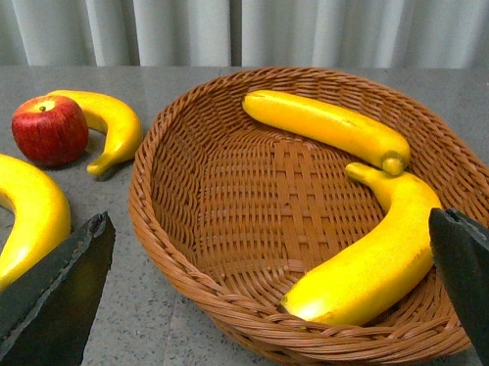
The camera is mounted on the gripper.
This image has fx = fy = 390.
how far forward must the claw go to be level with the apple basket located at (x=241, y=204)
(in cm) Leave out the unit.
18.4
